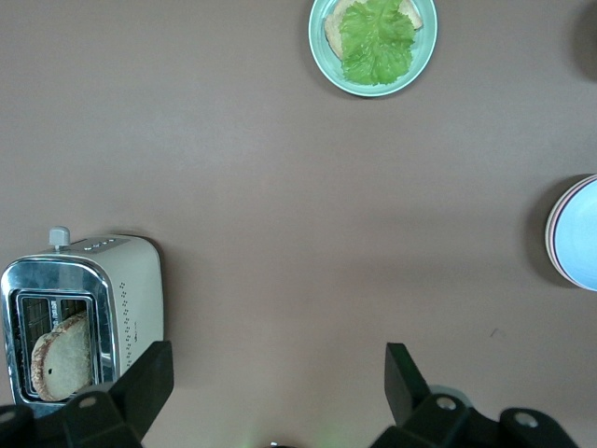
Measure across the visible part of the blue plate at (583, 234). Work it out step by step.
Actual size ~ 14.8 cm
Opposite edges: (575, 194), (575, 282)
Size in the image = 282 - 194 = 88 px
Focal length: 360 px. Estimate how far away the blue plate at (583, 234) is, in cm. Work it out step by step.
Distance = focal length * actual size / size in the image = 360 * 14.8 / 88 = 60.5 cm
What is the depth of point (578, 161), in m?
0.603
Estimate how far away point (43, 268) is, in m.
0.470
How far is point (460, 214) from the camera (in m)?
0.621
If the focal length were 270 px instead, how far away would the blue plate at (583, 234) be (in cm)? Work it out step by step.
Distance = focal length * actual size / size in the image = 270 * 14.8 / 88 = 45.4 cm
